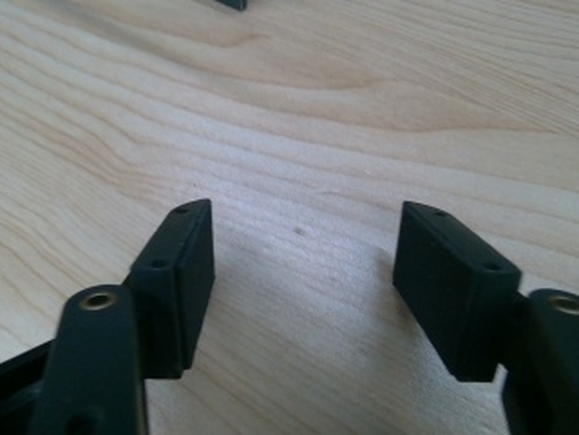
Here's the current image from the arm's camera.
Between point (469, 265) and point (436, 205), the one more in the foreground is point (469, 265).
From where the picture was taken, point (256, 84) is about 0.14 meters away.
In this image, the depth of point (9, 167) is roughly 0.13 meters.
Point (237, 80) has a depth from the camera of 0.14 meters.
Of the pair point (525, 383) and point (24, 261), the one farther out is point (24, 261).
The distance from point (525, 383) to point (469, 265) is 0.02 meters.
